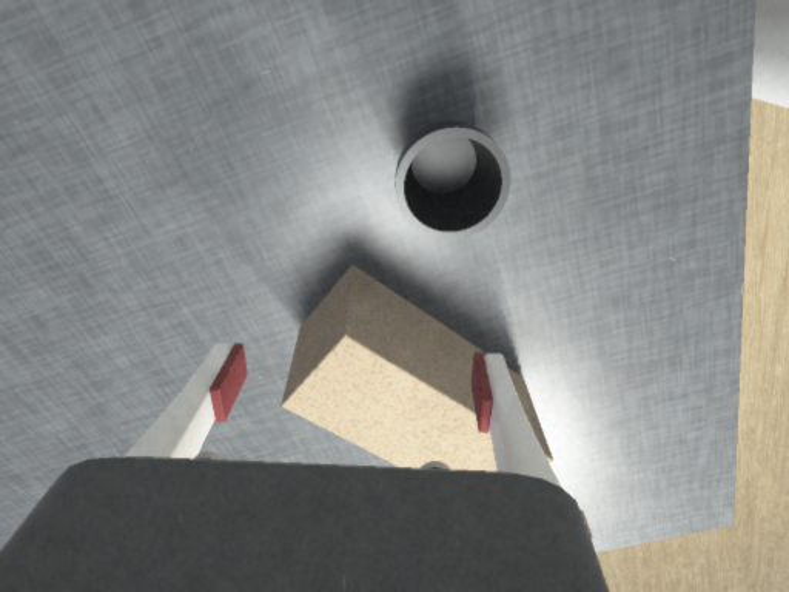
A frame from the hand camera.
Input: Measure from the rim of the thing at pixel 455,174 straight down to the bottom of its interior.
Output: 4.5 cm
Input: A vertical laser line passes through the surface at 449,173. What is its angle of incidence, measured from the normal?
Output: 0°
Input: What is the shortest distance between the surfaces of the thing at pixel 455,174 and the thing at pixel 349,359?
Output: 6.4 cm
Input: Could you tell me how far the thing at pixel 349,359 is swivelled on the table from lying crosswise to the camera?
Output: 38°
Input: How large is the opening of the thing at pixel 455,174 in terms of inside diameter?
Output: 5.4 cm
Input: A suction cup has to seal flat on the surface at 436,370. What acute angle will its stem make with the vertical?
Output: 90°
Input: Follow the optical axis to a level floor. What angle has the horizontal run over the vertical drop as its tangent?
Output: 32°
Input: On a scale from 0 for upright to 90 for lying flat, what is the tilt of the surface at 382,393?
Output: 90°
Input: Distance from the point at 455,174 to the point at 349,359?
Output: 13.4 cm
